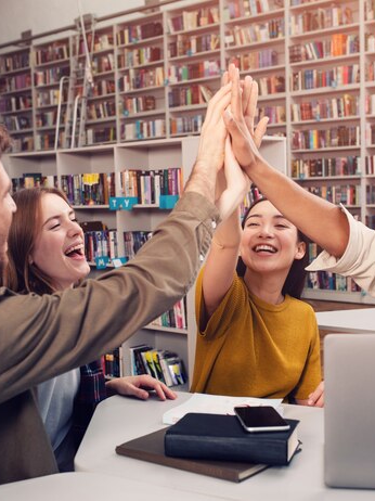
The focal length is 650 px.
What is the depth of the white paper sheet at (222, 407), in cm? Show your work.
Edges: (163, 413), (282, 403)
Actual size across the view ≈ 27.3 cm
Size in pixels = √((282 - 163)² + (413 - 403)²) = 119 px
Depth = focal length · actual size / size in pixels = 650 · 27.3 / 119 = 149.1 cm
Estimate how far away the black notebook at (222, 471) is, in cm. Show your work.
Edges: (131, 440), (262, 471)
Actual size across the view ≈ 23.7 cm
Size in pixels = √((262 - 131)² + (471 - 440)²) = 135 px
Depth = focal length · actual size / size in pixels = 650 · 23.7 / 135 = 114.1 cm
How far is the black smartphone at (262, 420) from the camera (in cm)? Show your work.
Edges: (234, 408), (290, 429)
Actual size across the view ≈ 11.0 cm
Size in pixels = √((290 - 234)² + (429 - 408)²) = 60 px
Depth = focal length · actual size / size in pixels = 650 · 11.0 / 60 = 119.2 cm
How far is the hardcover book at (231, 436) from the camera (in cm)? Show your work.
Edges: (164, 435), (300, 445)
Actual size across the view ≈ 23.7 cm
Size in pixels = √((300 - 164)² + (445 - 435)²) = 136 px
Depth = focal length · actual size / size in pixels = 650 · 23.7 / 136 = 113.3 cm
